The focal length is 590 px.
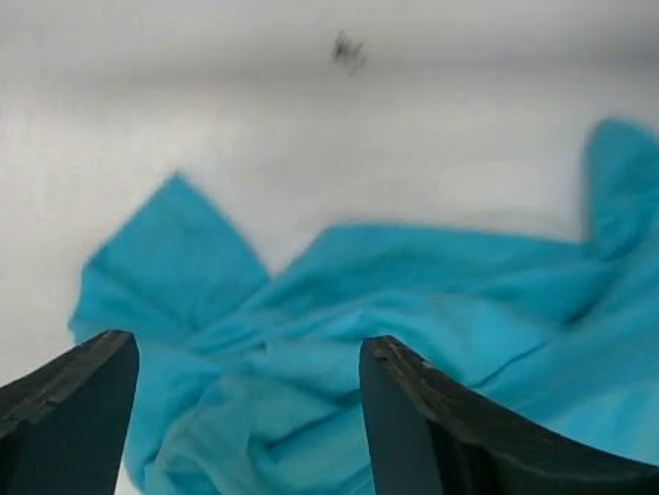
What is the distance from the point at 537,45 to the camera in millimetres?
350

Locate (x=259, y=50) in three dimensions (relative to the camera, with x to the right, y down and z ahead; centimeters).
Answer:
(-3.9, -10.8, 32.3)

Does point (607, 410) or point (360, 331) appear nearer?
point (360, 331)

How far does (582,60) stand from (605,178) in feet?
0.232

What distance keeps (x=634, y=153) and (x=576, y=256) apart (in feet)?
0.206

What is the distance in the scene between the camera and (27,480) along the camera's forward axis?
0.259ft

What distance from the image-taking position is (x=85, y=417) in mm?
105

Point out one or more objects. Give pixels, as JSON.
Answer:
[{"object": "shirt", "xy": [423, 344]}]

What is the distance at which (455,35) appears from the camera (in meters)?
0.342

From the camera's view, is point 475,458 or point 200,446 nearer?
point 475,458

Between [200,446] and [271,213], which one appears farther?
[271,213]

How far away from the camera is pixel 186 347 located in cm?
27.7

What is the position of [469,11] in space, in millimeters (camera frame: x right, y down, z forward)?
(78, -132, 344)

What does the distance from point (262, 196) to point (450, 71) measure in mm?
128

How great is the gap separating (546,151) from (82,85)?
26.2 cm

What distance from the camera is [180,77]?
1.034 ft

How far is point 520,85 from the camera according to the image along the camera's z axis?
1.143 feet

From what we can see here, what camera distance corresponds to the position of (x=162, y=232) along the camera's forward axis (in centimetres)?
30.8
